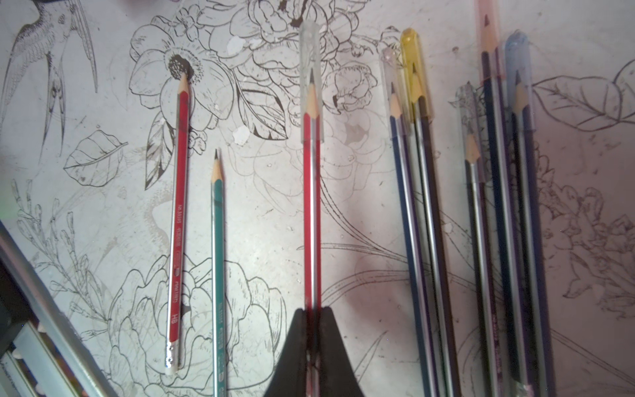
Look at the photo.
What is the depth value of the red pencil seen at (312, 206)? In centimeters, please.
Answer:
Approximately 9.2 cm.
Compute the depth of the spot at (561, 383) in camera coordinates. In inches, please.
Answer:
The spot at (561, 383) sits about 4.2 in away.
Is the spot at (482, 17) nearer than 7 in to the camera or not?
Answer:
yes
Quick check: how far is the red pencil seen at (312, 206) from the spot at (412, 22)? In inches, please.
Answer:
Just about 4.6 in.
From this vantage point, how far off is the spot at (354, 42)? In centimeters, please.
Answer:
I'd estimate 13.3 cm.
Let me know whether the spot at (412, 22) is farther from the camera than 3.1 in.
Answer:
yes
